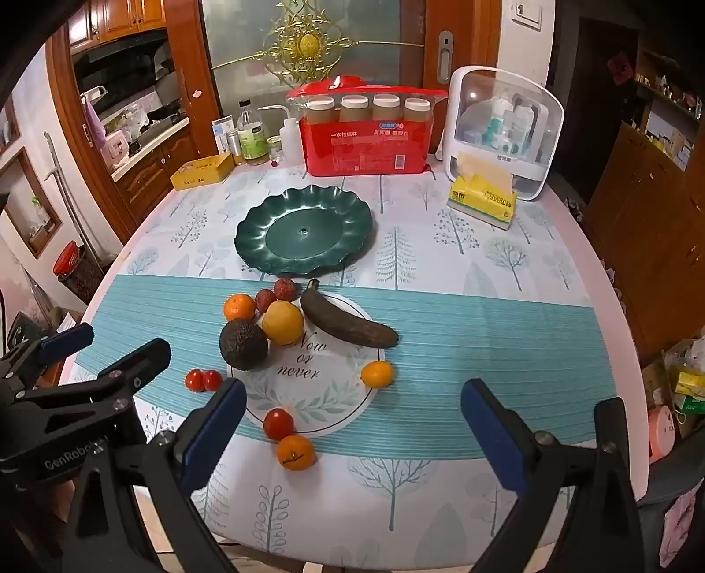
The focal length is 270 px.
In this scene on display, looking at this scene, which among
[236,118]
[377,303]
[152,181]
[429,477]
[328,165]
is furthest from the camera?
[152,181]

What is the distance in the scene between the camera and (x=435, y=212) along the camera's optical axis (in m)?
0.49

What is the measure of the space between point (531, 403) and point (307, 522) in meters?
0.30

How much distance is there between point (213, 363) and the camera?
0.32 metres

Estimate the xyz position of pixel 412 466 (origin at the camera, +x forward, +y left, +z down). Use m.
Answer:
(0.249, -0.064, 0.177)

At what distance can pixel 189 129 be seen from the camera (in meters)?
1.35

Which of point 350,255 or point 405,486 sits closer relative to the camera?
point 405,486

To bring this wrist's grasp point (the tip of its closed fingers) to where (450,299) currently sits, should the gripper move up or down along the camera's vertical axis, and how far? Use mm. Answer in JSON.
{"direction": "up", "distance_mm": 42}

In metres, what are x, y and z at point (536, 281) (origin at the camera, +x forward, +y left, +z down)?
(0.387, -0.315, -0.037)

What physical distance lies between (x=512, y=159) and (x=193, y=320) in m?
0.68

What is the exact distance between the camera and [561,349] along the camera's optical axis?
314mm

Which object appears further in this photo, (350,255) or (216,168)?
(216,168)

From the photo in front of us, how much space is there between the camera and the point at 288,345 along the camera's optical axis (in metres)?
0.34

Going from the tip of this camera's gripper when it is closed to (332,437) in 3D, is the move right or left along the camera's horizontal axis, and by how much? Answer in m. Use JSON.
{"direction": "left", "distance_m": 0.024}

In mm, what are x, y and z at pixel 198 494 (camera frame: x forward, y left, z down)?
(222, 185, 229)

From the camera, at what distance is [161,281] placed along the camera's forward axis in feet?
1.37

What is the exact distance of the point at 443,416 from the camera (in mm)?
280

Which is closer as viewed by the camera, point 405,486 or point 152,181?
point 405,486

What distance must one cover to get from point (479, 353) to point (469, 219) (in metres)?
0.29

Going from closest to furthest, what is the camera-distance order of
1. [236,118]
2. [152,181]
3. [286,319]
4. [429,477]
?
1. [429,477]
2. [286,319]
3. [236,118]
4. [152,181]

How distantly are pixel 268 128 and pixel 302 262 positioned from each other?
0.48 m

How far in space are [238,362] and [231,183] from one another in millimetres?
531

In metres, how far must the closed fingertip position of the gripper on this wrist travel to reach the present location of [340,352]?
0.21

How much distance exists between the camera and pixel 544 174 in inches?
17.72

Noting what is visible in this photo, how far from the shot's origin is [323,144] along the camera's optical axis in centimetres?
50.0

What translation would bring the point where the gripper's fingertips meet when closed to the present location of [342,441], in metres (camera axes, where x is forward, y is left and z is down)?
(0.140, 0.014, 0.116)

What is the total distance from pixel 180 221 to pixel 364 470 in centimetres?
62.9
